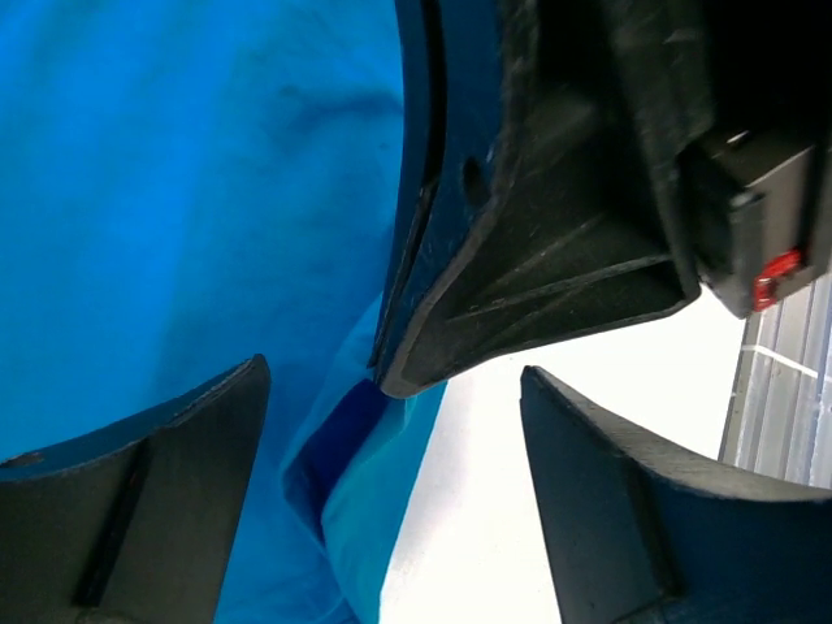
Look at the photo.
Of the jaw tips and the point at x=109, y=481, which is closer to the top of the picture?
the jaw tips

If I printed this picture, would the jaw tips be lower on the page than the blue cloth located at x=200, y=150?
yes

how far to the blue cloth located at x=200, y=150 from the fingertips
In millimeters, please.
155 millimeters

